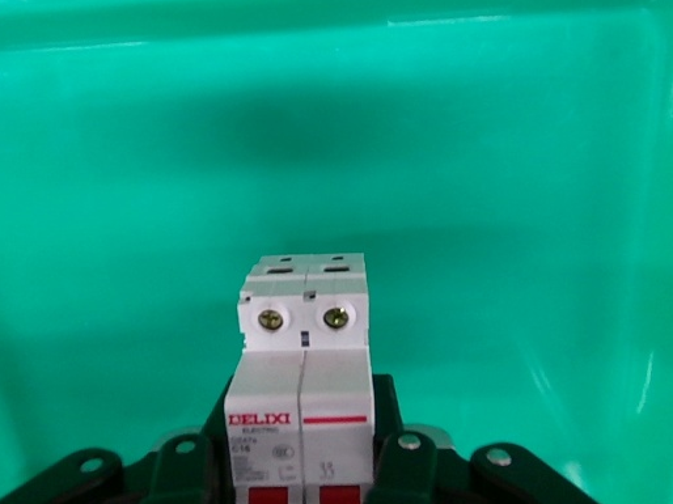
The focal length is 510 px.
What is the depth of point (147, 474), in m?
0.112
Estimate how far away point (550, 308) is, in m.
0.212
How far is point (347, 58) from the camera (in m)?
0.184
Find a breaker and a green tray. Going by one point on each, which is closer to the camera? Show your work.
Breaker: pixel (297, 403), depth ≈ 12.5 cm
Green tray: pixel (507, 110), depth ≈ 18.7 cm
Comparison: 12.5 < 18.7
Closer: breaker
